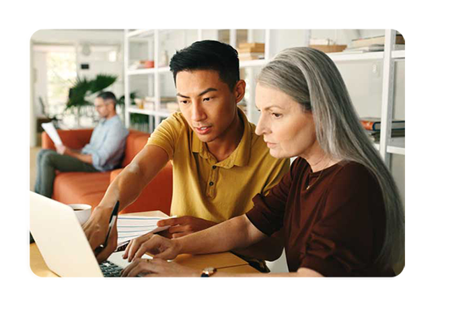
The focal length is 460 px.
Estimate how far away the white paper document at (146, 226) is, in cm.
120.1
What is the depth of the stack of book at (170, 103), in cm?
336.1
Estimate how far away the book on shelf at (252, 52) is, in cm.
243.8
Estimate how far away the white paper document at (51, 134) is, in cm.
364.6
